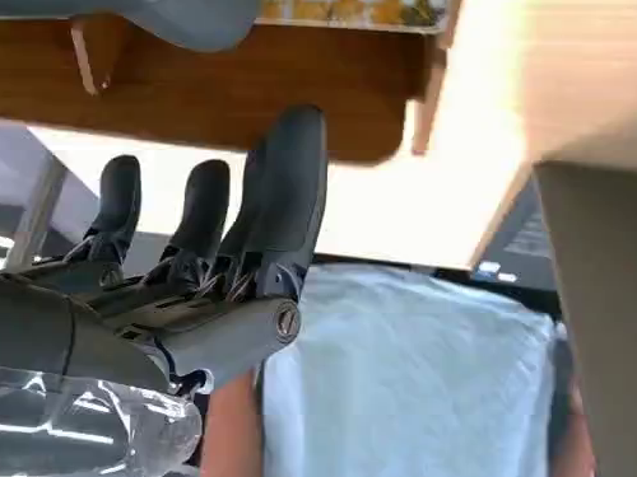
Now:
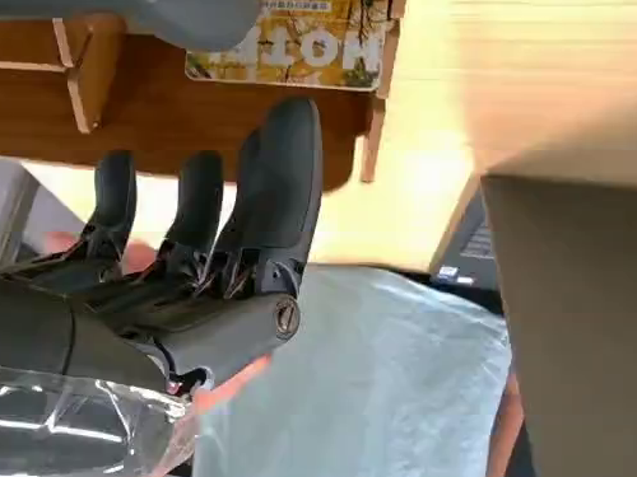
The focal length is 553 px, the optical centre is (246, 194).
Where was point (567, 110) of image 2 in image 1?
out of view
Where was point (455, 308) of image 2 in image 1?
[488, 304]
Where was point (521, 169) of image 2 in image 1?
[581, 157]
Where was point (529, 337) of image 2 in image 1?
[592, 339]
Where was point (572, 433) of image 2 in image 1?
out of view
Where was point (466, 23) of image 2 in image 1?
out of view
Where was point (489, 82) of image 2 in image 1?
[554, 54]
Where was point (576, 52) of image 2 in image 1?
out of view
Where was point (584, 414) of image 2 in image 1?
out of view
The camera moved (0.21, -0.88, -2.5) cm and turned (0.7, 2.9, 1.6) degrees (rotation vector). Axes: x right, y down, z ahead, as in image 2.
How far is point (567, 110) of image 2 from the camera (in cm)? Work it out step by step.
In image 1: out of view, so can't triangulate
Depth by eye ≈ 33.2 cm
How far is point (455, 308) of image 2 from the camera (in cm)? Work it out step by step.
In image 1: (488, 304)
Lens distortion: small
Corrected for the turn = (488, 304) rotated by (-0.7, -2.9, -1.6) degrees = (459, 302)
Shift in y = 302 - 308 = -6 px, too small to triangulate
Depth by eye ≈ 61.9 cm
